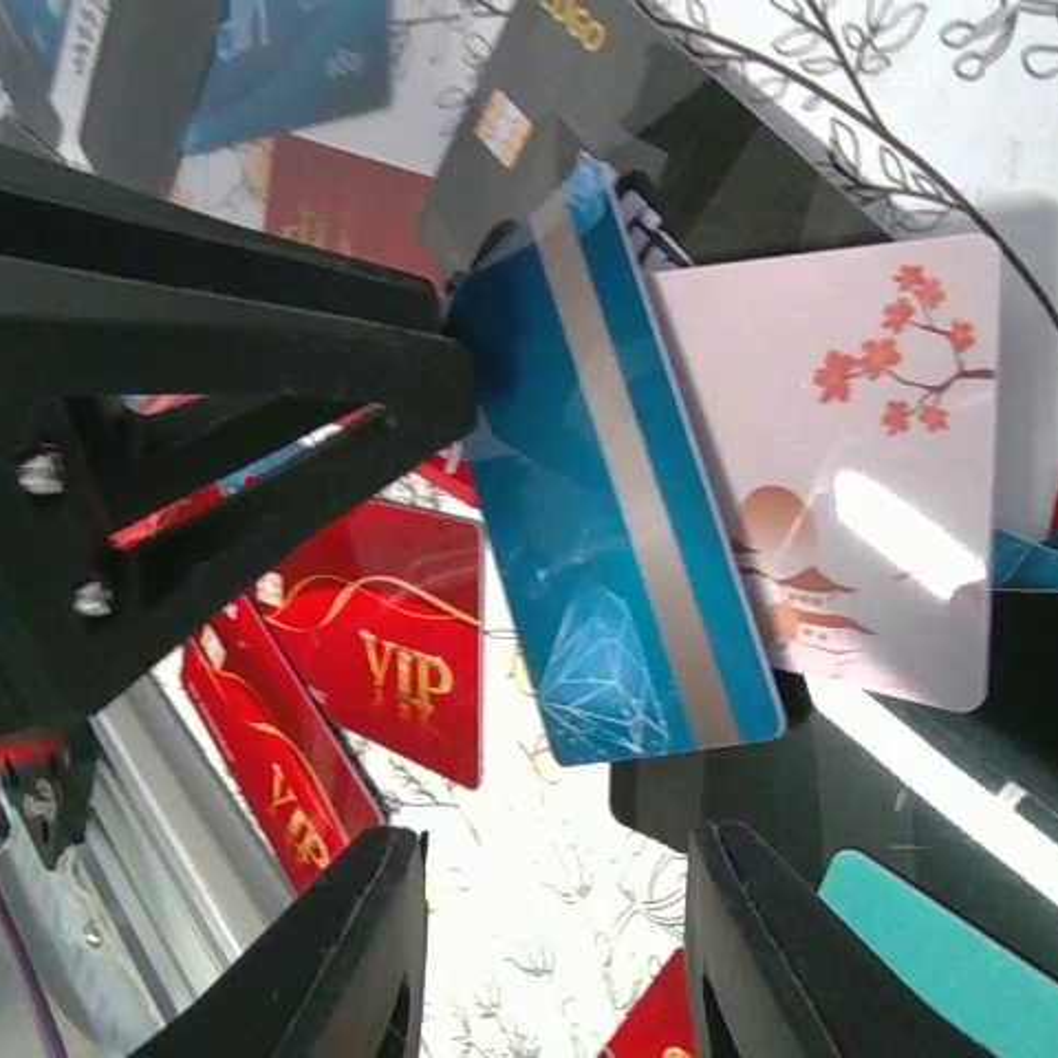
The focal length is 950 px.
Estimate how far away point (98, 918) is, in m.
0.33
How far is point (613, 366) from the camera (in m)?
0.14
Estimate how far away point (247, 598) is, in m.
0.24
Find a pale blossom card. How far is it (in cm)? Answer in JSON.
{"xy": [834, 347], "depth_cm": 12.0}
